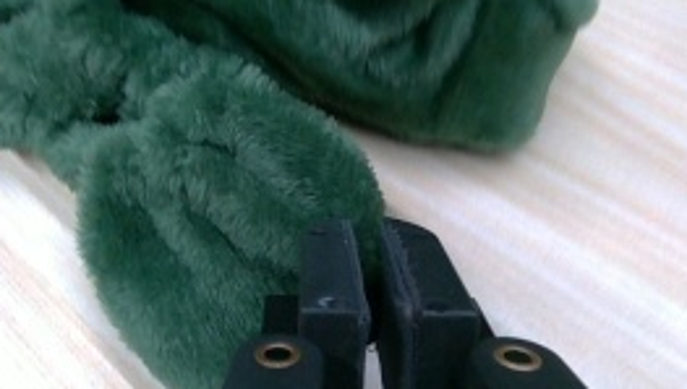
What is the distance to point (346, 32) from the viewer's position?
142mm

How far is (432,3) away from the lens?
140 millimetres

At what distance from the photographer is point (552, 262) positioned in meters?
0.152

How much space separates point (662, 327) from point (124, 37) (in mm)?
145

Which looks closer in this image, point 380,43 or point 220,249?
point 220,249

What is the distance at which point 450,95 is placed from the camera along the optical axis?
15.4cm

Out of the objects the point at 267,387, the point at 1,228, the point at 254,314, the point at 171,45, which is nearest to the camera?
the point at 267,387

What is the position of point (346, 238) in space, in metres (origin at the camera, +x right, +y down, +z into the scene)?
(0.000, 0.007, 0.093)

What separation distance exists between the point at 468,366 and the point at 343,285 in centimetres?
2.0

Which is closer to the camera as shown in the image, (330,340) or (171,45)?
(330,340)

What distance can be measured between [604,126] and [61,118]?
0.501 feet

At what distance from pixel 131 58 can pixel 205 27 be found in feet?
0.101

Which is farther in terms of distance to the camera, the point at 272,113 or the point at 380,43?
the point at 380,43

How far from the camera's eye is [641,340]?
0.467 feet

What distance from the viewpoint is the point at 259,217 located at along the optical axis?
0.319ft

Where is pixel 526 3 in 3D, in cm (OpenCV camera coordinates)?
(4.5, -4.7, 14.6)

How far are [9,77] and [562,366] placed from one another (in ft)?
0.421

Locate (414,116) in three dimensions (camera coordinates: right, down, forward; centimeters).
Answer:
(1.9, -2.1, 15.7)

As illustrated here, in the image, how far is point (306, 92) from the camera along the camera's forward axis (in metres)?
0.161

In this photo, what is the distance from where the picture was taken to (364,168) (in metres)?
0.108

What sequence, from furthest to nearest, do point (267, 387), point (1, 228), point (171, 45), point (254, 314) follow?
1. point (1, 228)
2. point (171, 45)
3. point (254, 314)
4. point (267, 387)

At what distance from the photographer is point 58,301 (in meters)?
0.136

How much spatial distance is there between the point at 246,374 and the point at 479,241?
0.100 meters
